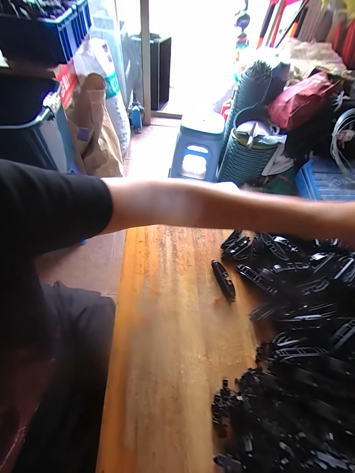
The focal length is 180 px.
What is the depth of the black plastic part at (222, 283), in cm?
34.7
